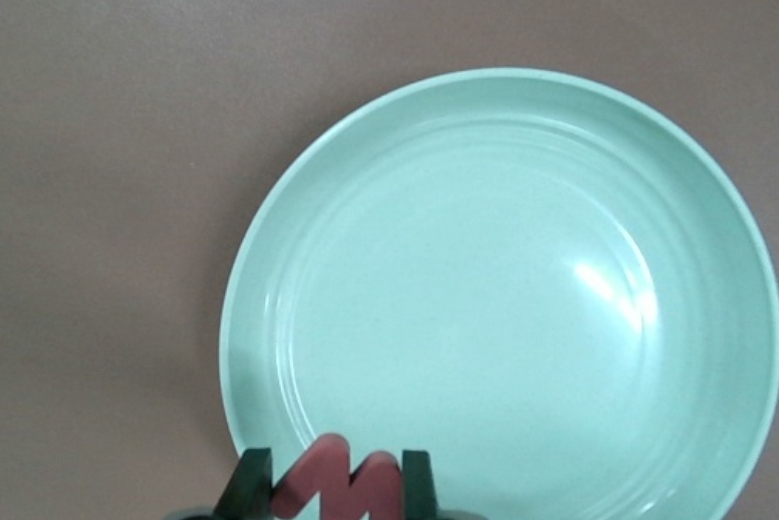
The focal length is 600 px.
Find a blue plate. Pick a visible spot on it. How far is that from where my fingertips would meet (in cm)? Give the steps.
Where the fingertips would meet: pixel (339, 488), depth ≈ 16.4 cm
Blue plate: pixel (506, 276), depth ≈ 22.6 cm
Ahead = object depth - fingertip depth = 22.6 - 16.4 = 6.2 cm
Right of the fingertips ≈ 5.9 cm
Down from the fingertips ≈ -5.7 cm
Distance = sqrt(ahead^2 + right^2 + down^2) = sqrt(6.2^2 + 5.9^2 + (-5.7)^2) = 10.3 cm
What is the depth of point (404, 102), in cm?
20.2
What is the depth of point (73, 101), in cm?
22.4
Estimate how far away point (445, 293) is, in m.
0.225
